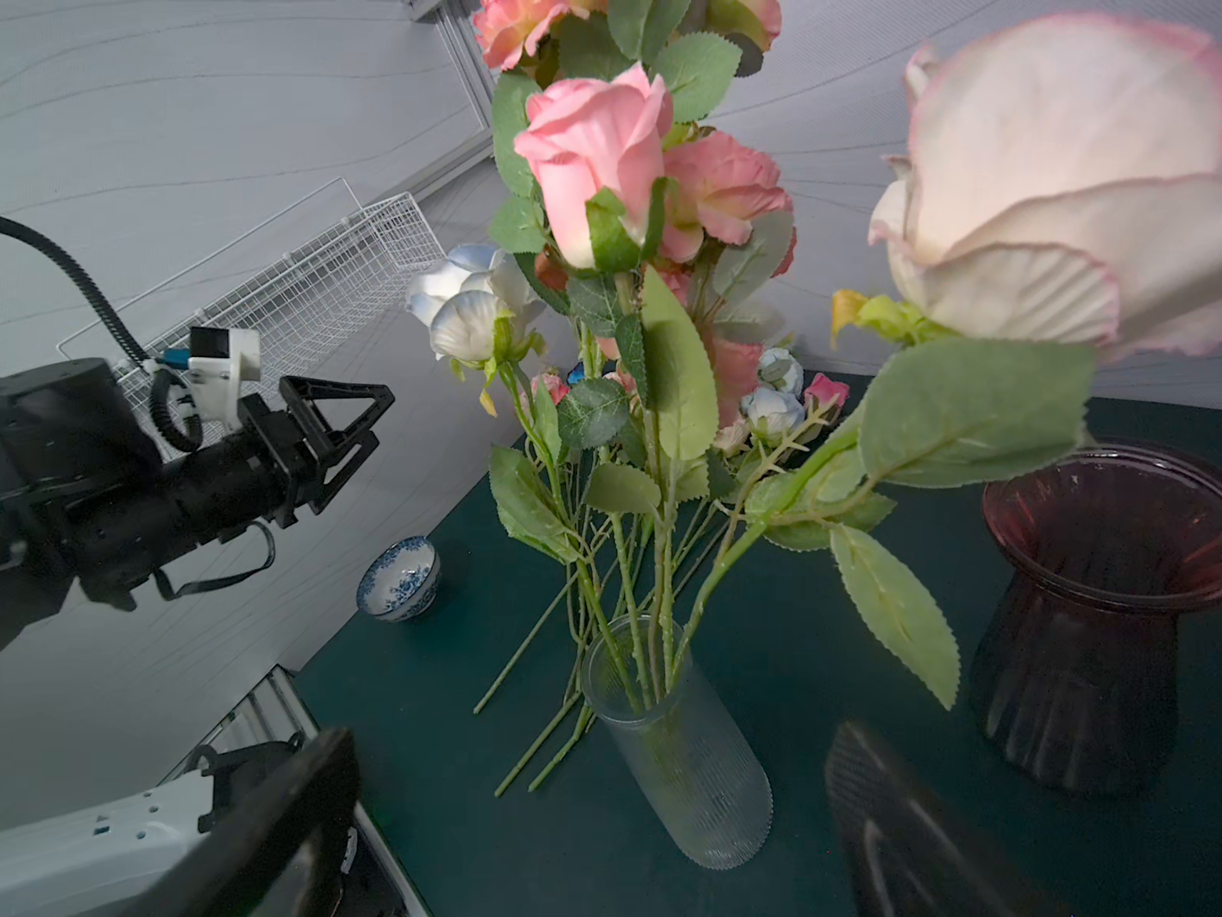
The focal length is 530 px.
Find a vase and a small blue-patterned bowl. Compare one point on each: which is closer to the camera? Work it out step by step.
Vase: pixel (1133, 536), depth ≈ 27.4 cm
Small blue-patterned bowl: pixel (398, 589), depth ≈ 74.1 cm
Depths: 27.4 < 74.1
Closer: vase
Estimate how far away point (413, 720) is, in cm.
59.4
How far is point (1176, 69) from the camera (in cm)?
7.7
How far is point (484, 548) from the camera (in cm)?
75.8
